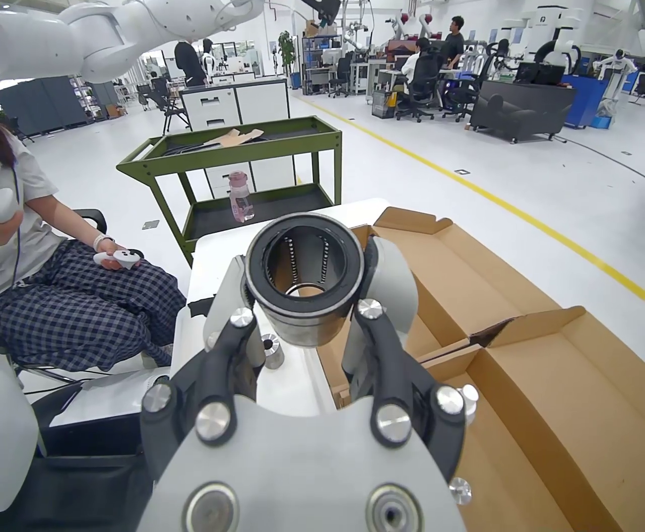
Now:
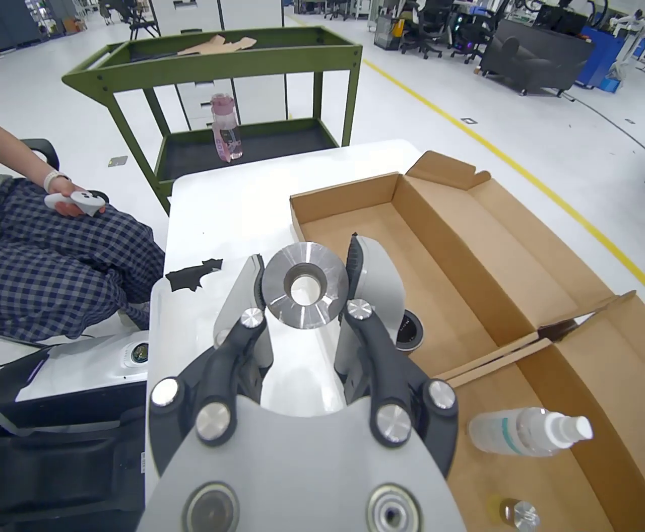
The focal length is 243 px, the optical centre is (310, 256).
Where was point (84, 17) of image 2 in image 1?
[125, 104]
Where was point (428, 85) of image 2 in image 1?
[422, 144]
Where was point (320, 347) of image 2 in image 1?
[302, 362]
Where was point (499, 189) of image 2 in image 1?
[460, 232]
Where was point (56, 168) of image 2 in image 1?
[103, 232]
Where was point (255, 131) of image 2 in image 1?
[265, 197]
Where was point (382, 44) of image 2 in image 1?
[379, 113]
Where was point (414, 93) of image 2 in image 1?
[409, 152]
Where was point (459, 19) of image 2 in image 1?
[447, 85]
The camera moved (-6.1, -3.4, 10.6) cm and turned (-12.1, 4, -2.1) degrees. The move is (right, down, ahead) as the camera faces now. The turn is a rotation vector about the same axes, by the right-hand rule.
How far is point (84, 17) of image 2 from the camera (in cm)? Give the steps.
Match in image 1: (125, 104)
Lens distortion: too large to triangulate
Depth ≈ 379.3 cm
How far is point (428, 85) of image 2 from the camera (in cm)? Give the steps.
Match in image 1: (422, 144)
Lens distortion: too large to triangulate
Depth ≈ 262.1 cm
